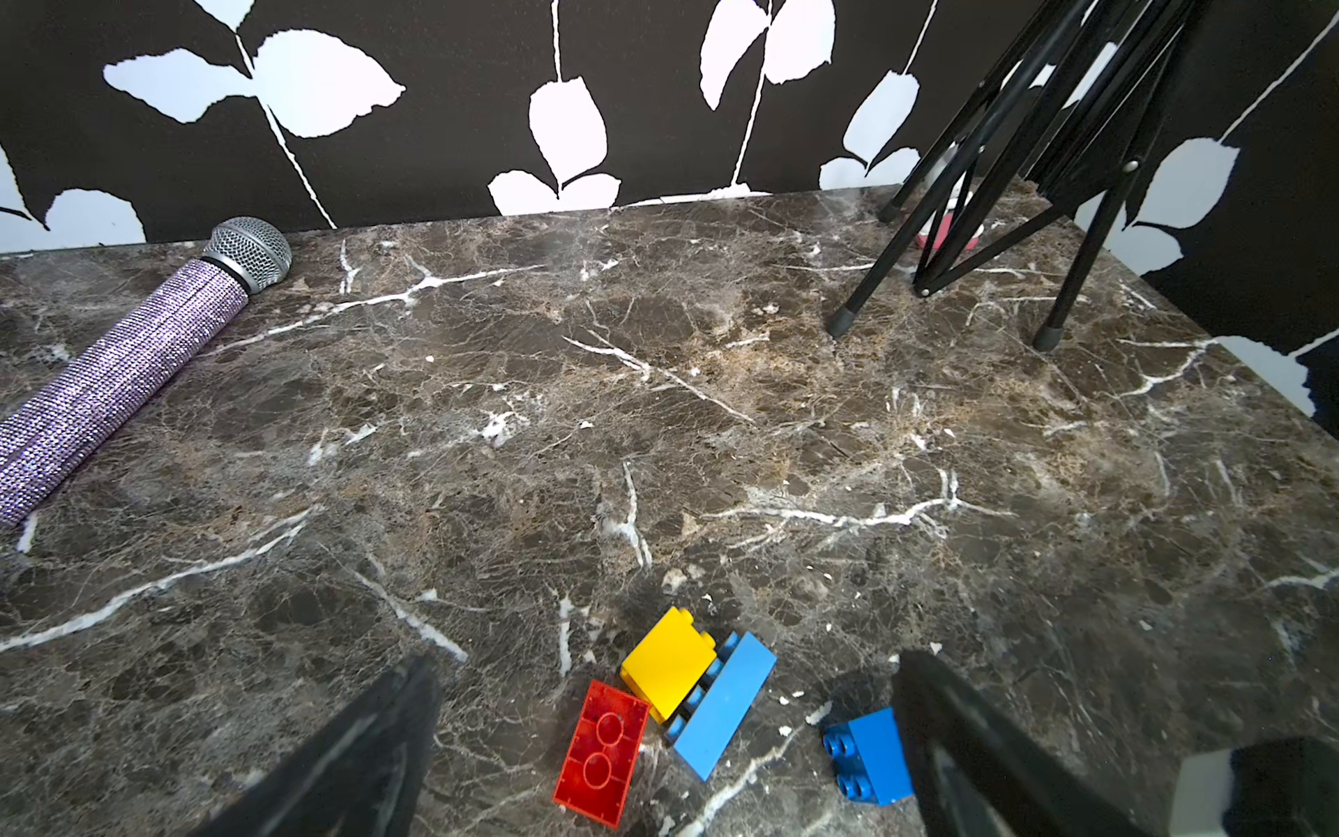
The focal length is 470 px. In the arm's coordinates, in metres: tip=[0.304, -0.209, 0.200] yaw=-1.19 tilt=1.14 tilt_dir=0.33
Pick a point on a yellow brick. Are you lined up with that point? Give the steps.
Yellow brick: pixel (667, 660)
Spot straight below the gripper: (621, 747)
Gap right in the picture ≈ 0.021 m
Gap up in the picture ≈ 0.034 m
Picture right, in the arm's axes = (cos(yaw), sin(yaw)) = (cos(-1.19), sin(-1.19)) = (0.372, -0.928)
Picture up, in the arm's axes = (-sin(yaw), cos(yaw)) = (0.928, 0.372)
Move = gap right · picture right + gap up · picture up = 0.021 · (0.372, -0.928) + 0.034 · (0.928, 0.372) = (0.039, -0.007) m
Goal = tip + move = (0.304, -0.209) + (0.039, -0.007) = (0.343, -0.216) m
Length of the move = √(0.039² + (-0.007)²) = 0.040 m
Lined up (within 0.02 m)? 0.040 ≥ 0.02, so no
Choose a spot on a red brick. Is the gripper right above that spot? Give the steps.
Red brick: pixel (602, 753)
Spot straight below the gripper: (621, 747)
Gap right in the picture ≈ -0.008 m
Gap up in the picture ≈ -0.002 m
Picture right, in the arm's axes = (cos(yaw), sin(yaw)) = (cos(-1.19), sin(-1.19)) = (0.372, -0.928)
Picture up, in the arm's axes = (-sin(yaw), cos(yaw)) = (0.928, 0.372)
Move = gap right · picture right + gap up · picture up = -0.008 · (0.372, -0.928) + (-0.002) · (0.928, 0.372) = (-0.005, 0.007) m
Goal = tip + move = (0.304, -0.209) + (-0.005, 0.007) = (0.299, -0.202) m
Length of the move = √((-0.005)² + 0.007²) = 0.009 m
Lined up (within 0.02 m)? 0.009 < 0.02, so yes
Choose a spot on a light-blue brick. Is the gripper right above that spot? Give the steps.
Light-blue brick: pixel (724, 705)
Spot straight below the gripper: (621, 747)
Gap right in the picture ≈ 0.049 m
Gap up in the picture ≈ 0.015 m
Picture right, in the arm's axes = (cos(yaw), sin(yaw)) = (cos(-1.19), sin(-1.19)) = (0.372, -0.928)
Picture up, in the arm's axes = (-sin(yaw), cos(yaw)) = (0.928, 0.372)
Move = gap right · picture right + gap up · picture up = 0.049 · (0.372, -0.928) + 0.015 · (0.928, 0.372) = (0.032, -0.040) m
Goal = tip + move = (0.304, -0.209) + (0.032, -0.040) = (0.336, -0.249) m
Length of the move = √(0.032² + (-0.040)²) = 0.051 m
Lined up (within 0.02 m)? 0.051 ≥ 0.02, so no
